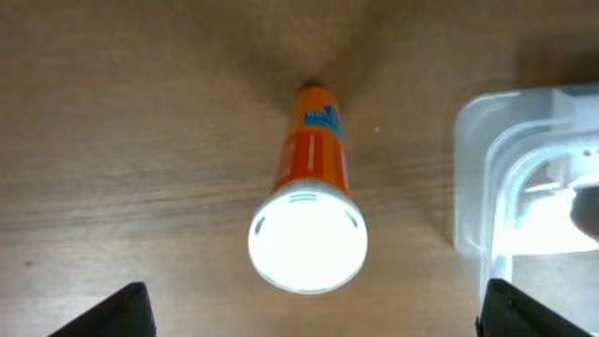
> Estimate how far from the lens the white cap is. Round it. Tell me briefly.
Roughly 13 cm from the viewpoint.
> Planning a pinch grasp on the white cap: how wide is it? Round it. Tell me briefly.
Approximately 3 cm.
